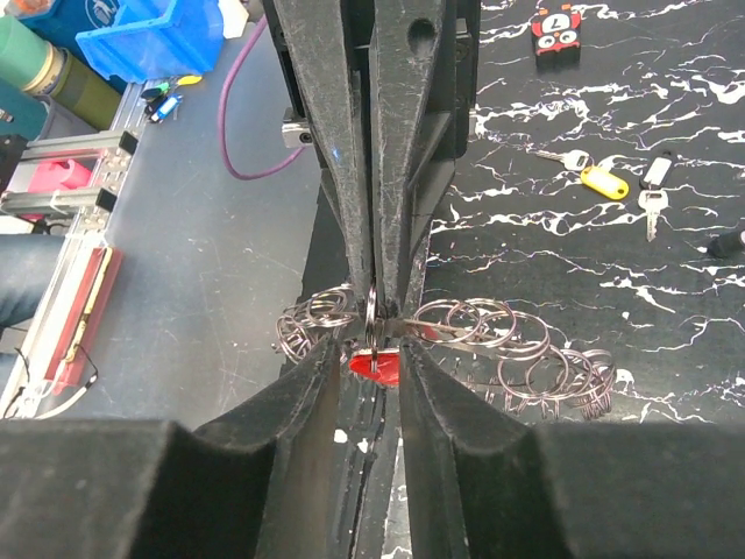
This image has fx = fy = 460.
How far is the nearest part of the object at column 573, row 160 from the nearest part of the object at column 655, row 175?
about 52 millimeters
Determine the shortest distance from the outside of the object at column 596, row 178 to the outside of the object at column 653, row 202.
about 11 millimeters
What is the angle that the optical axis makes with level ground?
about 61°
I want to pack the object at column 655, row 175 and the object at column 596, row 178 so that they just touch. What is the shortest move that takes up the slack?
about 10 millimeters
